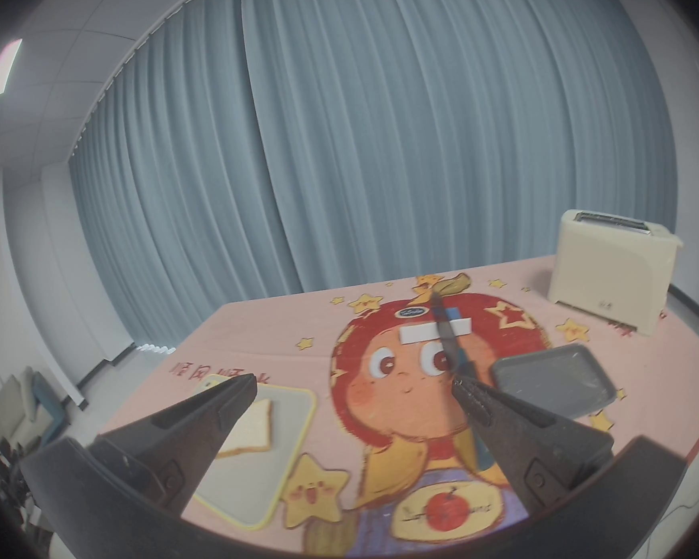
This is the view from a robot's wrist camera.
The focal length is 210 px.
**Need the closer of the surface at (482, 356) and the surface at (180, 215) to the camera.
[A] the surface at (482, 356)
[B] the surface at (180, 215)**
A

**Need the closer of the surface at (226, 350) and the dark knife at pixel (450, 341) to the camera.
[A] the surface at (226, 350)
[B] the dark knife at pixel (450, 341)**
B

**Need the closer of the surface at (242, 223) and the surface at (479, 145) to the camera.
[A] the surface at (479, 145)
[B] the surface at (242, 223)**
A

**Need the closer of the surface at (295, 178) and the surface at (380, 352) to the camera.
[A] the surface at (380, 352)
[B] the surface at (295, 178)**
A

